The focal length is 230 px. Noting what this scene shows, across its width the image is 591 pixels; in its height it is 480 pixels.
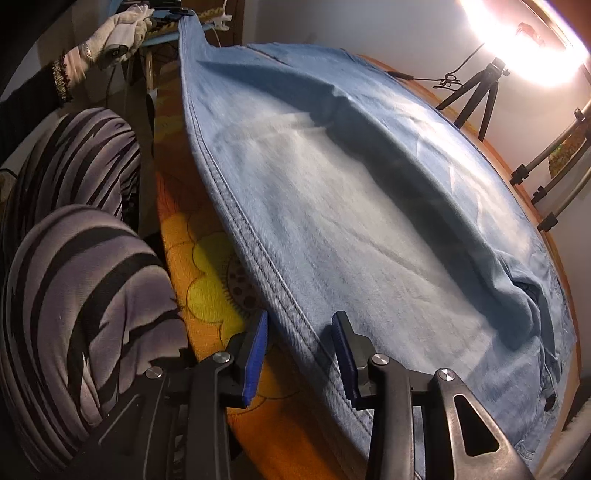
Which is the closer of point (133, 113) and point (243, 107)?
point (243, 107)

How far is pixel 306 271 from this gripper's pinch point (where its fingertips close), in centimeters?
2.8

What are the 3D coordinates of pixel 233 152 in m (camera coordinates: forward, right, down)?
(0.172, -0.051, -0.085)

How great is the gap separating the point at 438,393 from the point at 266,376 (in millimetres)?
91

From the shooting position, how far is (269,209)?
15.1 centimetres

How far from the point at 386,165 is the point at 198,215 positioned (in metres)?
0.161

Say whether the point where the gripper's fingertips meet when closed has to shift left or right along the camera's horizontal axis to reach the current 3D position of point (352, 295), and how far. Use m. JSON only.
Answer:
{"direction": "right", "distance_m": 0.033}

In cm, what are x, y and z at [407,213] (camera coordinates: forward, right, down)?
(17.0, 9.2, -3.3)

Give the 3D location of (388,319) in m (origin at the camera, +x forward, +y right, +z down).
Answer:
(0.131, 0.058, 0.040)

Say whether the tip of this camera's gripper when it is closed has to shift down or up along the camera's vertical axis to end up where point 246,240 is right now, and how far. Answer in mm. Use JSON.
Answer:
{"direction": "up", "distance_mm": 45}

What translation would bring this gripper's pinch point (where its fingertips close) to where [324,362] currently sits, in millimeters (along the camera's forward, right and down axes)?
(-20, 14, 20)

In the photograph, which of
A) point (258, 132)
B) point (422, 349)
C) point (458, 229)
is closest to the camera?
point (422, 349)

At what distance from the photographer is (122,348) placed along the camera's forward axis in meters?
0.070

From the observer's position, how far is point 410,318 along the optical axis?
13.3 centimetres

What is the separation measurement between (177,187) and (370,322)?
17.0 centimetres

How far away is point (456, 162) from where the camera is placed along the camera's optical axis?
237mm

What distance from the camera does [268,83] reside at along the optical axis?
23.7cm

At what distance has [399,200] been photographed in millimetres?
175

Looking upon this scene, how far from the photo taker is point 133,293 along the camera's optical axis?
8.2cm

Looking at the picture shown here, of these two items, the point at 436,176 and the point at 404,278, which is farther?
the point at 436,176

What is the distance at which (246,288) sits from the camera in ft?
0.436

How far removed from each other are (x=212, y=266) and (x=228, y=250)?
0.014 metres

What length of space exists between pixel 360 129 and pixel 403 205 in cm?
8.5

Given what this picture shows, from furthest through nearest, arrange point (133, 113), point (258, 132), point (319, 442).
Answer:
point (133, 113), point (258, 132), point (319, 442)

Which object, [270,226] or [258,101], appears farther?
[258,101]

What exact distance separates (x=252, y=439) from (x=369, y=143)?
245mm

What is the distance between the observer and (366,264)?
0.145 metres
